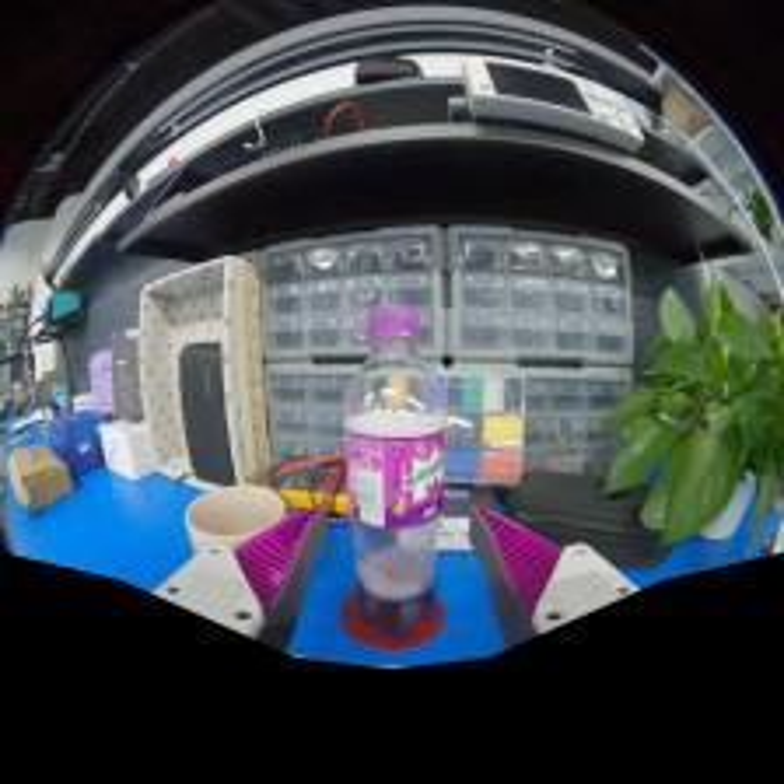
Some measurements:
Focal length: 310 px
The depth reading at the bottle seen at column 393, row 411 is fifteen centimetres.
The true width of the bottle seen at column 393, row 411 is five centimetres.
